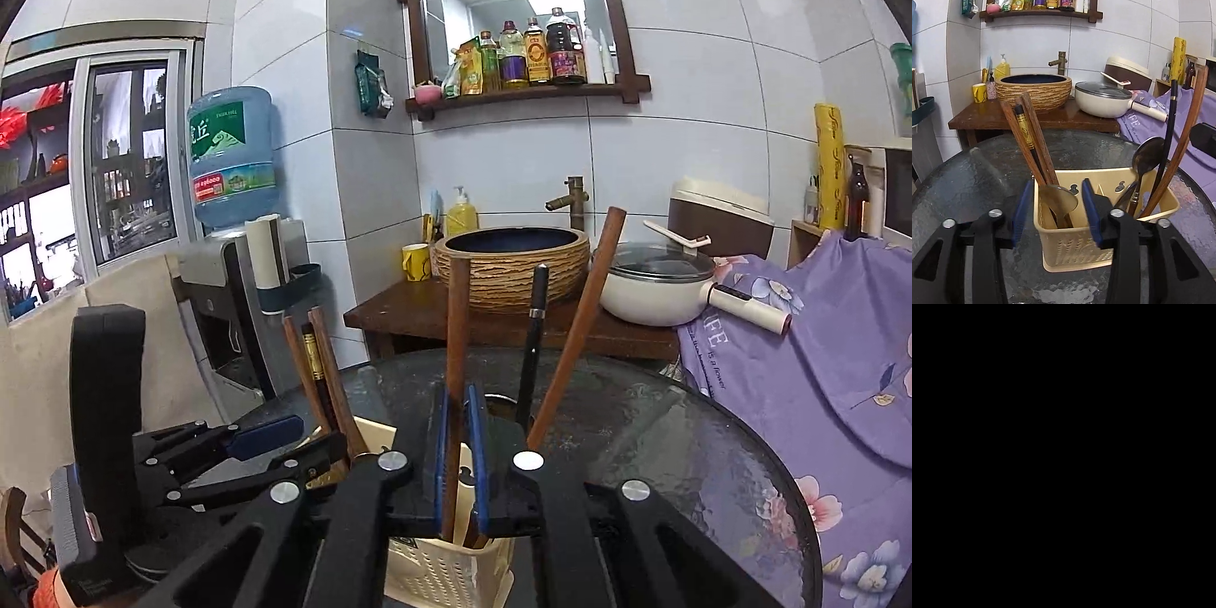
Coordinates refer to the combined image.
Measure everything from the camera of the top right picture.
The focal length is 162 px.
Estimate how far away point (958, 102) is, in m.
0.716
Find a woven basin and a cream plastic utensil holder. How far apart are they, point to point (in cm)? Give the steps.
Woven basin: at (1033, 90), depth ~ 62.1 cm
Cream plastic utensil holder: at (1078, 245), depth ~ 12.5 cm
Gap in the image plane ~ 31.9 cm
Depth gap = 62.1 - 12.5 = 49.6 cm
Distance = sqrt(gap in the image plane**2 + depth gap**2) = sqrt(31.9**2 + 49.6**2) = 59.0 cm
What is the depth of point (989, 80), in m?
0.862
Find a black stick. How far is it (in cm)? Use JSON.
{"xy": [1169, 121], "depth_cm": 14.3}
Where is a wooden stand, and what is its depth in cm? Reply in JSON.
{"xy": [1092, 123], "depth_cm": 66.8}
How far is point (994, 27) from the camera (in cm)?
79.7
